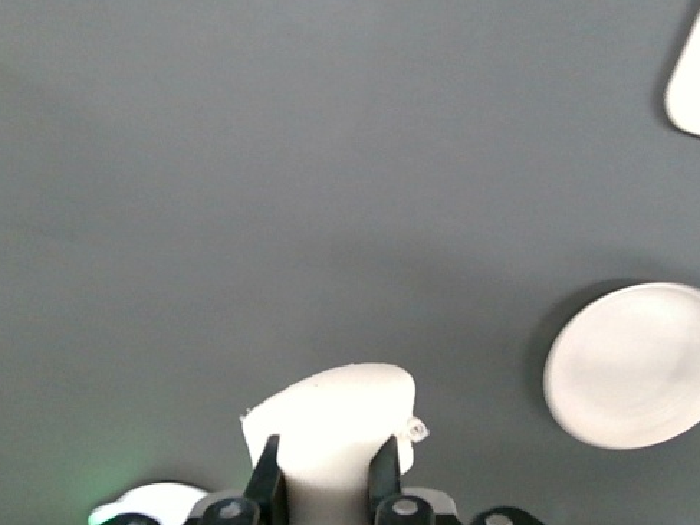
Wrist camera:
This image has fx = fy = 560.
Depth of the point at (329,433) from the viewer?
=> Approx. 14.4 centimetres.
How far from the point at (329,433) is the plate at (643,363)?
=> Approx. 55.8 centimetres.
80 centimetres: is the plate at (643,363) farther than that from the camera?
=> No.
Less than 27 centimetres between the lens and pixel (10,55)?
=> No.
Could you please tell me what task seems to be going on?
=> Grasping or moving a white object
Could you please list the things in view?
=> A round whitish plate, a white object between dark gripper fingers, and parts of two other white objects are on or above a grey surface.
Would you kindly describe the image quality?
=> Slightly soft, with overexposed white areas
